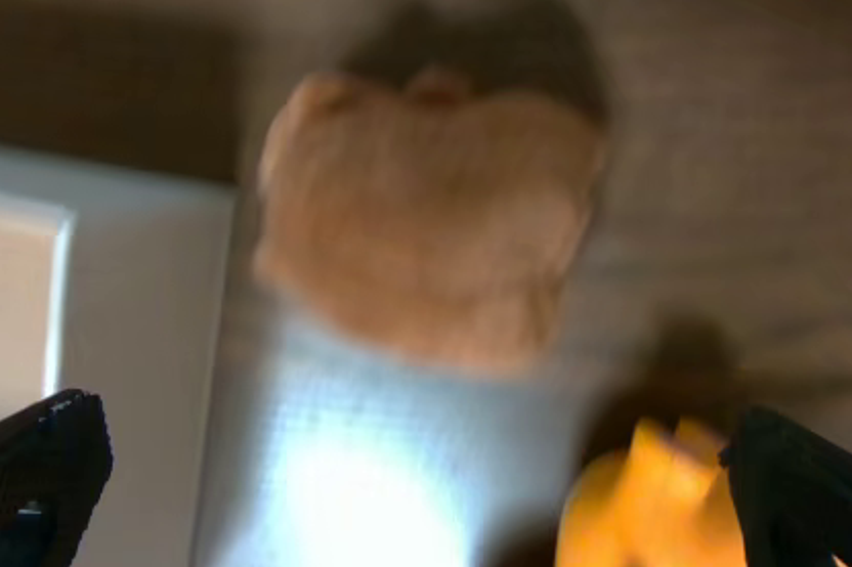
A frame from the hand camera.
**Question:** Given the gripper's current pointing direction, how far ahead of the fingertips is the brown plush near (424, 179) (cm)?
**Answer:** 10.6

